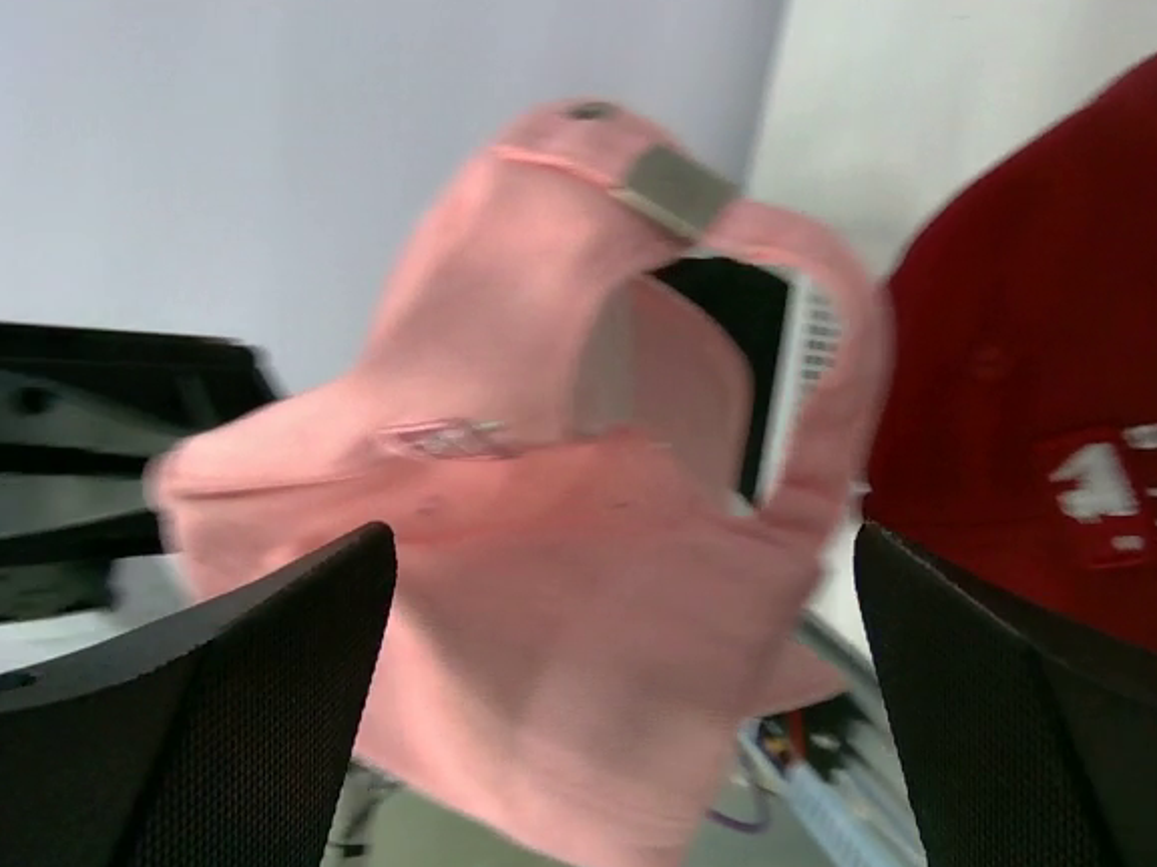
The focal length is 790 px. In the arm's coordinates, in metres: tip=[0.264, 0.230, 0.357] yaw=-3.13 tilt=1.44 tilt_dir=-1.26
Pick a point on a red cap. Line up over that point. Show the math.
Red cap: at (1069, 446)
Going straight down, the gripper lands at: (733, 540)
Gap right in the image ≈ 0.026 m
Gap up in the image ≈ 0.021 m
Image right, in the arm's axes = (cos(yaw), sin(yaw)) = (cos(-3.13), sin(-3.13)) = (-1.000, -0.012)
Image up, in the arm's axes = (-sin(yaw), cos(yaw)) = (0.012, -1.000)
Move = gap right × image right + gap up × image up = 0.026 × (-1.000, -0.012) + 0.021 × (0.012, -1.000) = (-0.026, -0.021) m
Goal = tip + move = (0.264, 0.230) + (-0.026, -0.021) = (0.238, 0.209) m
Length of the move = √((-0.026)² + (-0.021)²) = 0.033 m
Already lined up (within 0.02 m)? 0.033 ≥ 0.02, so no
